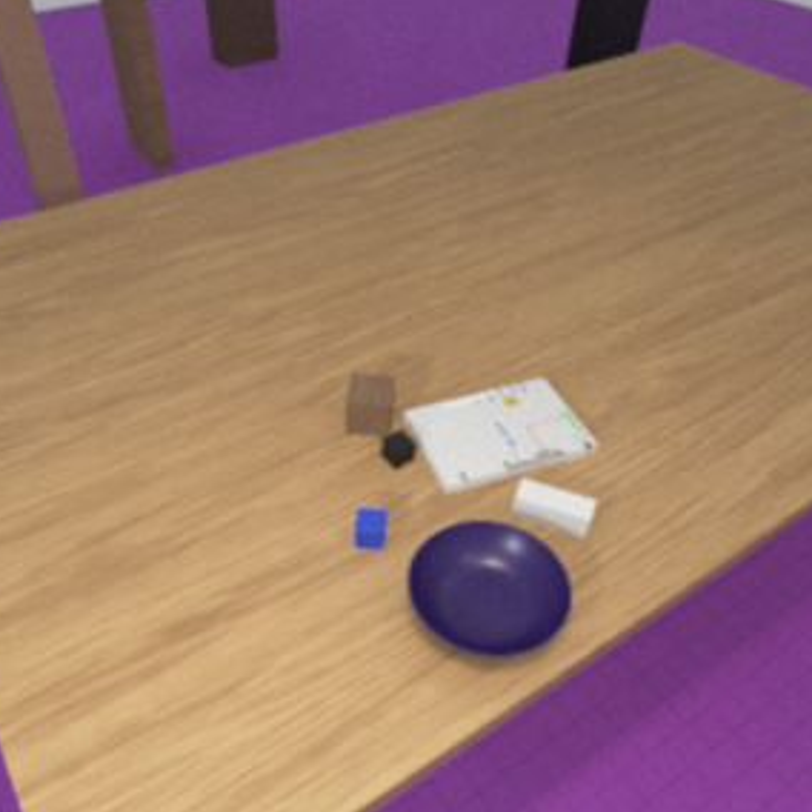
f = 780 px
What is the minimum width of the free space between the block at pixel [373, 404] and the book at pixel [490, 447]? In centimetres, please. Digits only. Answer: 1.2
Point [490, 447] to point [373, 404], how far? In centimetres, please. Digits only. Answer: 14.4
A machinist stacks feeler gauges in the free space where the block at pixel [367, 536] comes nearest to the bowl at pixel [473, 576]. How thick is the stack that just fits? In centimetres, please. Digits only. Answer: 4.0
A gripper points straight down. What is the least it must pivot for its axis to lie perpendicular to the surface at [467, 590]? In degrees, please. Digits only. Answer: 1
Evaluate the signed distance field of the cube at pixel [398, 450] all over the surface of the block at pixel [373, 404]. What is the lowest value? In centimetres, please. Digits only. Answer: 1.8
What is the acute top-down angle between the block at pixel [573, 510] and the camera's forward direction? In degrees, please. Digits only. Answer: 71
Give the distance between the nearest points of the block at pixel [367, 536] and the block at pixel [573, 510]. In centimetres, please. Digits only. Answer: 13.6
